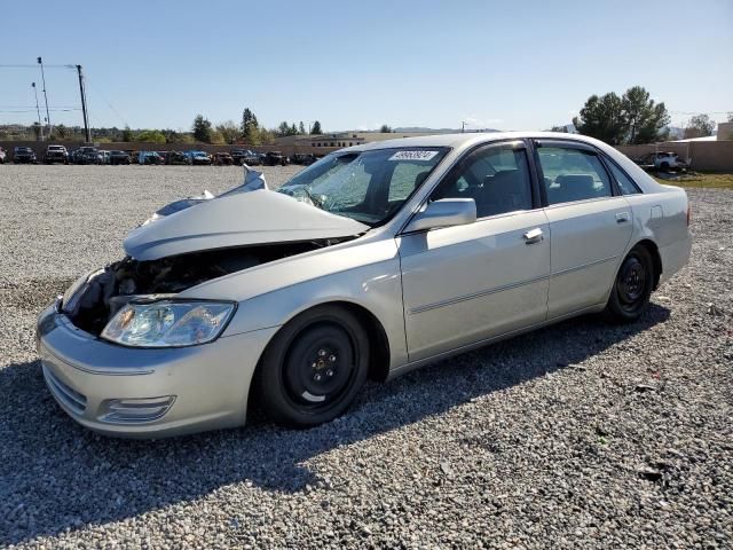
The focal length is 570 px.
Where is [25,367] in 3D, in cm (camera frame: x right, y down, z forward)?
(-237, 64, 397)

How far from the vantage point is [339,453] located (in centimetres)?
291

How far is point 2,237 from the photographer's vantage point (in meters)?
9.23

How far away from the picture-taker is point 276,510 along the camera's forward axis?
8.07 ft

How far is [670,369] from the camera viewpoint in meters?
3.94

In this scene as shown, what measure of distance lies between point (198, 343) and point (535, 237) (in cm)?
234

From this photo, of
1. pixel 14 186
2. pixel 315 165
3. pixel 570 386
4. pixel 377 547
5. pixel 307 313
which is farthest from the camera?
pixel 14 186

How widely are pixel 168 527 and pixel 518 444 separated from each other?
173 cm

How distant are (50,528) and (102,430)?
51cm

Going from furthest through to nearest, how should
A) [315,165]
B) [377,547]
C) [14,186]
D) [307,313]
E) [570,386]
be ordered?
[14,186], [315,165], [570,386], [307,313], [377,547]

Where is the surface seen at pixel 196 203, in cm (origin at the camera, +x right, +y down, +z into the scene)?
(-115, -49, 388)

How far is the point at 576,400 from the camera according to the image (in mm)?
3486

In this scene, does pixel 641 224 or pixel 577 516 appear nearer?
pixel 577 516

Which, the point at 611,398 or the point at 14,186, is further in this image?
the point at 14,186

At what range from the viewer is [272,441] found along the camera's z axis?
9.89 ft

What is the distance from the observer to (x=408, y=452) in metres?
2.92

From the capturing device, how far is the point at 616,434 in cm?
307

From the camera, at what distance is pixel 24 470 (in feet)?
9.02

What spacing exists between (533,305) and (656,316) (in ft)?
5.97

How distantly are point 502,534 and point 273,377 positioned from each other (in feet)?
4.31

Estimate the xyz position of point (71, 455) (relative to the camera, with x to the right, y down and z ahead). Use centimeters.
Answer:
(-149, 91, 289)

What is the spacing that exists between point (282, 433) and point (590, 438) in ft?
5.39
